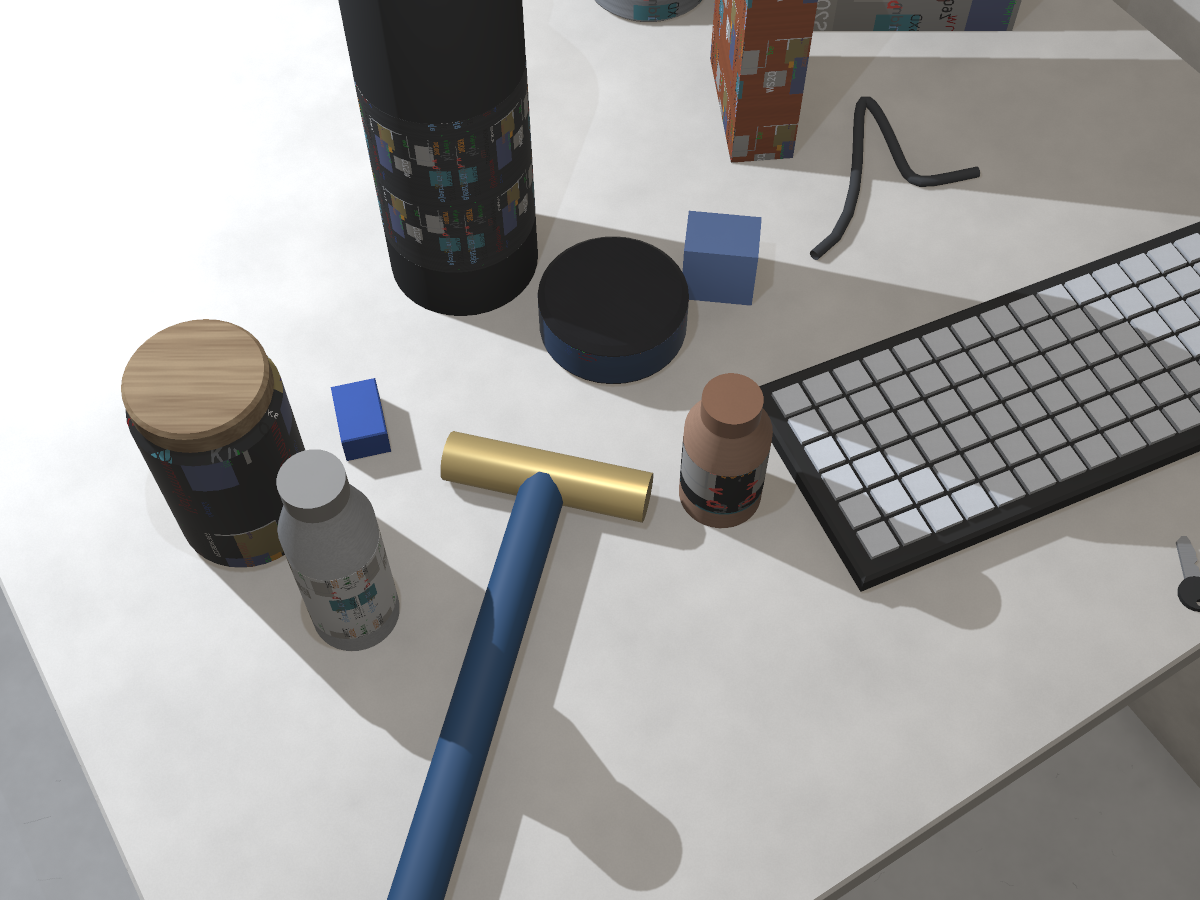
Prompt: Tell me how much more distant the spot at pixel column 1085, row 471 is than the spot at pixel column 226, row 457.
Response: The front-to-back separation from the spot at pixel column 226, row 457 back to the spot at pixel column 1085, row 471 is 0.104 m.

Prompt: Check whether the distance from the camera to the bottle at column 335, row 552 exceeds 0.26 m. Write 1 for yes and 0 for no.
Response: 1

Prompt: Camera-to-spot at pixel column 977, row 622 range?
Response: The spot at pixel column 977, row 622 has a depth from the camera of 0.730 m.

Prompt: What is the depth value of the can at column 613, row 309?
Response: Looking through the camera, the can at column 613, row 309 is about 0.793 m away.

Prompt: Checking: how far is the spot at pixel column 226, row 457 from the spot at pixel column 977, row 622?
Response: The segment joining the spot at pixel column 226, row 457 and the spot at pixel column 977, row 622 has a length of 0.381 m.

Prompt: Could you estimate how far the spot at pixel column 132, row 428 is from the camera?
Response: The distance from the camera to the spot at pixel column 132, row 428 is 0.664 m.

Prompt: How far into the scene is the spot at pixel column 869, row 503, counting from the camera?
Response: The estimated depth of the spot at pixel column 869, row 503 from the camera is 0.748 m.

